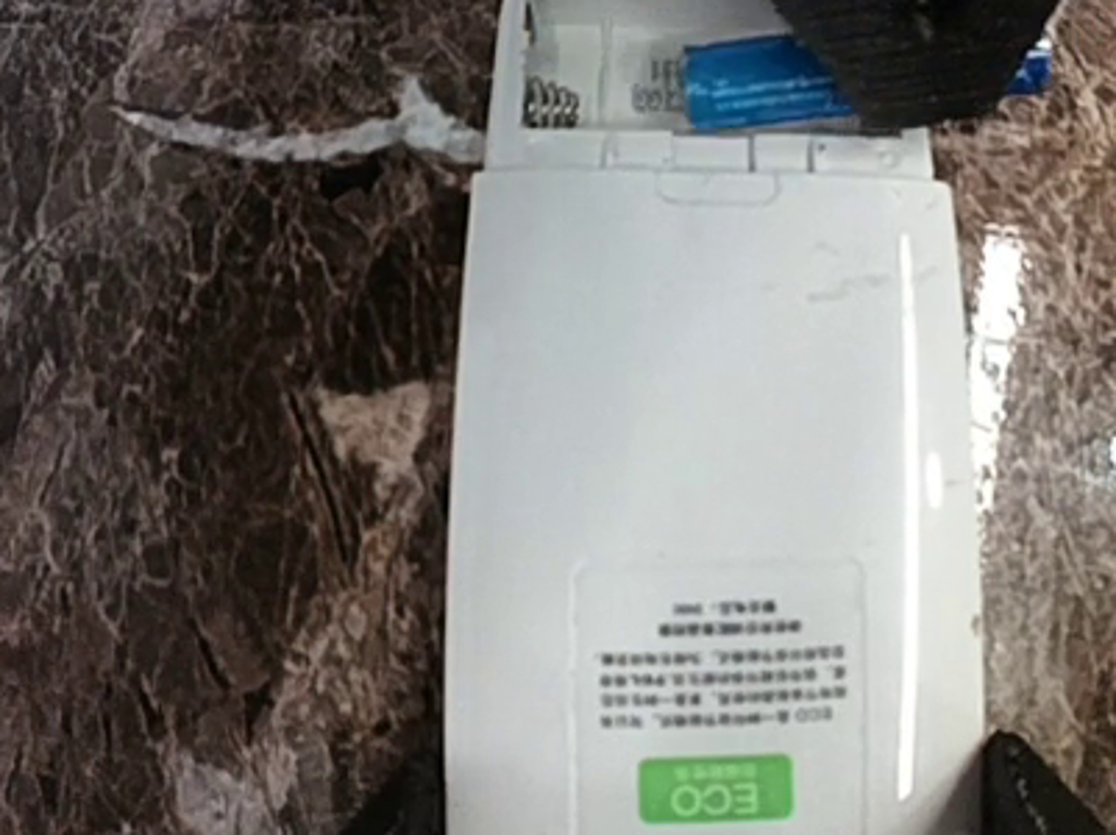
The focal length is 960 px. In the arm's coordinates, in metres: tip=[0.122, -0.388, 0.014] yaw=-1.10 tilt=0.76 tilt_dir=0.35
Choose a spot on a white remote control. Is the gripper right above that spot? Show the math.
White remote control: at (713, 452)
Spot straight below the gripper: (717, 793)
Error right in the picture: about -0.001 m
Error up in the picture: about 0.036 m
Picture right, in the arm's axes = (cos(yaw), sin(yaw)) = (cos(-1.10), sin(-1.10)) = (0.454, -0.891)
Picture up, in the arm's axes = (-sin(yaw), cos(yaw)) = (0.891, 0.454)
Move = error right * picture right + error up * picture up = -0.001 * (0.454, -0.891) + 0.036 * (0.891, 0.454) = (0.032, 0.017) m
New position = tip + move = (0.122, -0.388) + (0.032, 0.017) = (0.154, -0.371) m
Distance to move = sqrt(0.032^2 + 0.017^2) = 0.036 m
Lined up (within 0.02 m)? 0.036 >= 0.02, so no
